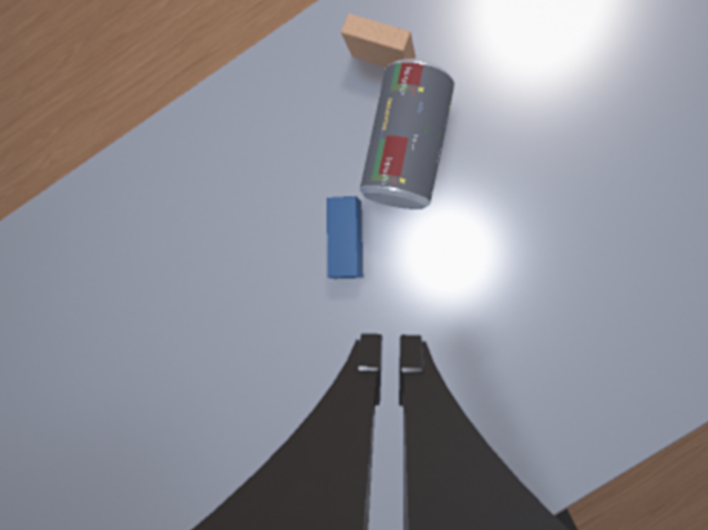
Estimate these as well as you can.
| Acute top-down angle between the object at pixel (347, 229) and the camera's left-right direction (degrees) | 89 |
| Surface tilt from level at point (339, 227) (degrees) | 0 |
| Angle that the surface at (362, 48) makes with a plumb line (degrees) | 0 |
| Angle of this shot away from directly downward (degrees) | 14 |
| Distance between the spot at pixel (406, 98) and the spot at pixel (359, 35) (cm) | 8.6 |
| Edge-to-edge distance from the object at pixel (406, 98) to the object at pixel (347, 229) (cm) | 0.6 |
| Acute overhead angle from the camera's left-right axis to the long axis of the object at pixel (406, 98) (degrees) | 78 |
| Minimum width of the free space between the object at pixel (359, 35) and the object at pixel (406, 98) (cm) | 1.3 |
